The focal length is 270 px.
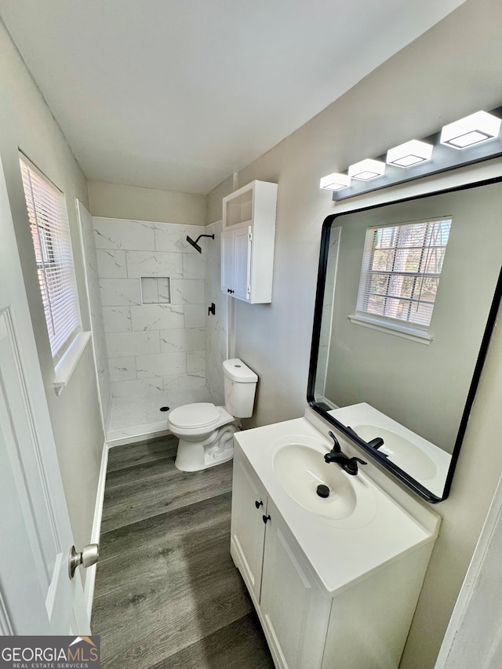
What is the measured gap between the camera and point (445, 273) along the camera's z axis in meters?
0.87

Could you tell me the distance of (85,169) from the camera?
7.37 feet

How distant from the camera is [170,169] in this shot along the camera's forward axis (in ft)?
7.14

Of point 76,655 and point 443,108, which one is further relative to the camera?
point 443,108

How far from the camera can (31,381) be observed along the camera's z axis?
57 cm

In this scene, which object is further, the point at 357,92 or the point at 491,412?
the point at 357,92

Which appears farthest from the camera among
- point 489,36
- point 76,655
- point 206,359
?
point 206,359

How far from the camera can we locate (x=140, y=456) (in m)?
2.39

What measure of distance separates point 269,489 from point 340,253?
42.0 inches

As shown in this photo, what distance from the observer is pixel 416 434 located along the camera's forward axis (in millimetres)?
1000

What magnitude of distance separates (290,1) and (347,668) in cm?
209

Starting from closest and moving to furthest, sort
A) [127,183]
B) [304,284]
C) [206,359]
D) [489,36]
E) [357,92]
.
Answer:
1. [489,36]
2. [357,92]
3. [304,284]
4. [127,183]
5. [206,359]

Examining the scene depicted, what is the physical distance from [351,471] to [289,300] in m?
0.96

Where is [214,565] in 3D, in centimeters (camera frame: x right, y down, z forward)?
(-20, 129, 152)

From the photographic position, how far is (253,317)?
2.11 m

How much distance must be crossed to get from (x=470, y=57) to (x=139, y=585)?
2504 mm

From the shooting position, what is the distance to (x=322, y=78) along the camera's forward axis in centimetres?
107

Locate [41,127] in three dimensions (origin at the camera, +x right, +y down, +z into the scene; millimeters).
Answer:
(-930, -922, 1208)

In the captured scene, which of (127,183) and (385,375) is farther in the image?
(127,183)

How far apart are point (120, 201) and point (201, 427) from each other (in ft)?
7.55

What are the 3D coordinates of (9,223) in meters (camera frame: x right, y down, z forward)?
(-0.46, -0.21, 0.51)

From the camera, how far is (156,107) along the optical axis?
4.32 feet

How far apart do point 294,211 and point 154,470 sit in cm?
220
